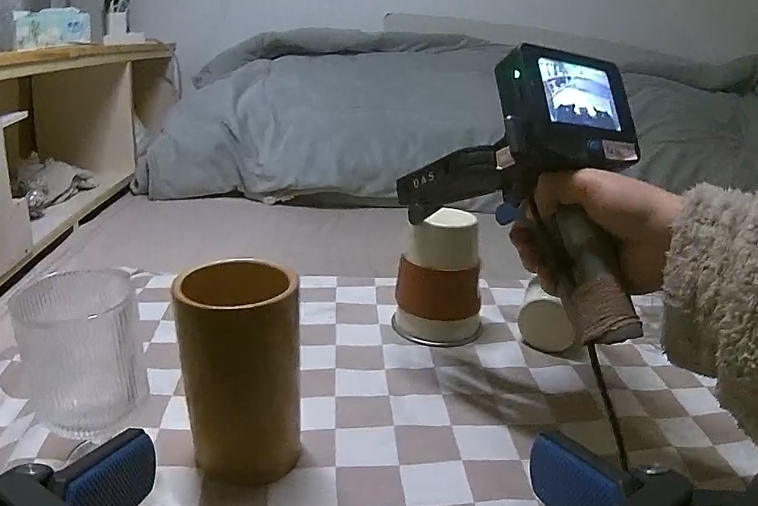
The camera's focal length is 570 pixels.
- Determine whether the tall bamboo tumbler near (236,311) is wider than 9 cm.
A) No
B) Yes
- A
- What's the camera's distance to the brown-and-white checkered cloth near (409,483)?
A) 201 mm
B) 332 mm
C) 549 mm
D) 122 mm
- B
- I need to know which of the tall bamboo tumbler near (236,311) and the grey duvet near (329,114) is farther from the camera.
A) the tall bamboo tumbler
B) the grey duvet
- B
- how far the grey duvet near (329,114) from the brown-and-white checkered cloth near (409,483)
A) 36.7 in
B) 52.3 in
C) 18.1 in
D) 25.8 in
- A
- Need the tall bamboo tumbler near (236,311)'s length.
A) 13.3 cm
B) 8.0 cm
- A
